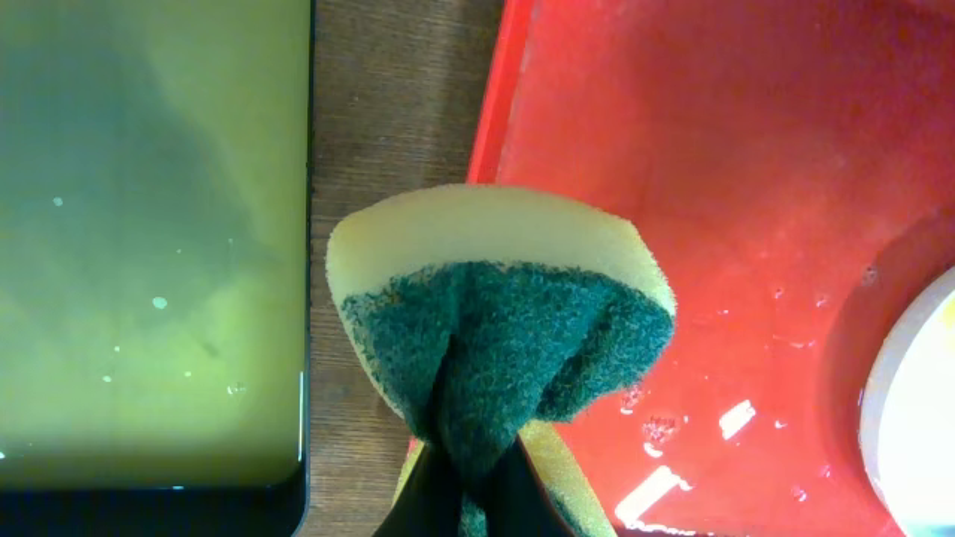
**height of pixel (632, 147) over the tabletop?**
0 cm

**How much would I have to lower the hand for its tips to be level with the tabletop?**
12 cm

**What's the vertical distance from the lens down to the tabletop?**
21 cm

